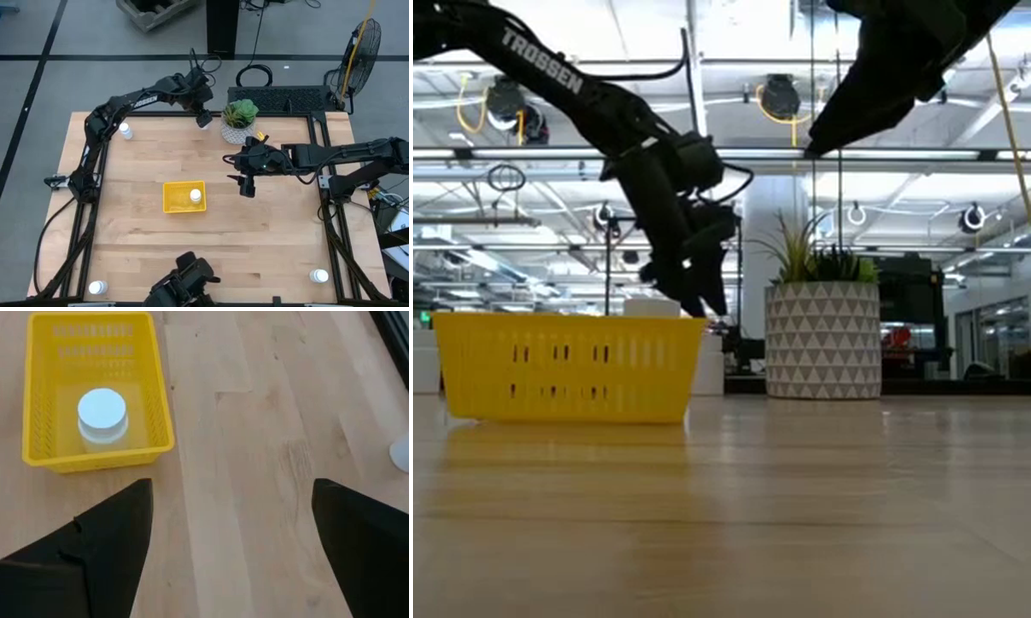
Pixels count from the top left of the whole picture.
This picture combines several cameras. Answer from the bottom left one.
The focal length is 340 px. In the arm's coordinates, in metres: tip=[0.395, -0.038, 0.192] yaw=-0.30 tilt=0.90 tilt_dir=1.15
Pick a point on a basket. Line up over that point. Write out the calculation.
Basket: at (77, 361)
Spot straight below the gripper: (173, 578)
Gap right in the picture ≈ -0.108 m
Gap up in the picture ≈ 0.199 m
Picture right, in the arm's axes = (cos(yaw), sin(yaw)) = (cos(-0.30), sin(-0.30)) = (0.955, -0.296)
Picture up, in the arm's axes = (-sin(yaw), cos(yaw)) = (0.296, 0.955)
Move = gap right × picture right + gap up × picture up = -0.108 × (0.955, -0.296) + 0.199 × (0.296, 0.955) = (-0.044, 0.222) m
Goal = tip + move = (0.395, -0.038) + (-0.044, 0.222) = (0.351, 0.184) m
Length of the move = √((-0.044)² + 0.222²) = 0.226 m
Lined up before the move (within 0.02 m)? 0.226 ≥ 0.02, so no
